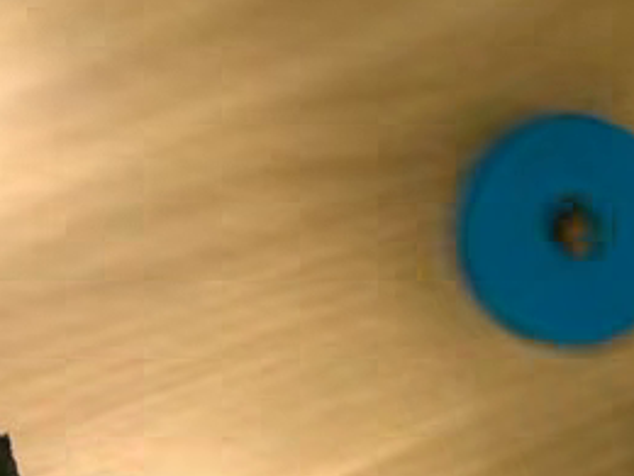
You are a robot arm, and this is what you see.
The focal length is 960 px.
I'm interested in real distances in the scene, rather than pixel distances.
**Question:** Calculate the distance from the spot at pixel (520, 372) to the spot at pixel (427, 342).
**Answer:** About 1.1 in.

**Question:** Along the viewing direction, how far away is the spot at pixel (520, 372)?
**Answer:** About 10.8 in.

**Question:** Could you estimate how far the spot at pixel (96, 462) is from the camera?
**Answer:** About 11.0 in.

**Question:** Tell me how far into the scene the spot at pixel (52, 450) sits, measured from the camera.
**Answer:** About 11.0 in.

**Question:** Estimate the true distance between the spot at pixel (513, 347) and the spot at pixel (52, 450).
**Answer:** About 5.1 in.

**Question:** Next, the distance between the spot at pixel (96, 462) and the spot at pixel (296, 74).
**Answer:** About 4.8 in.

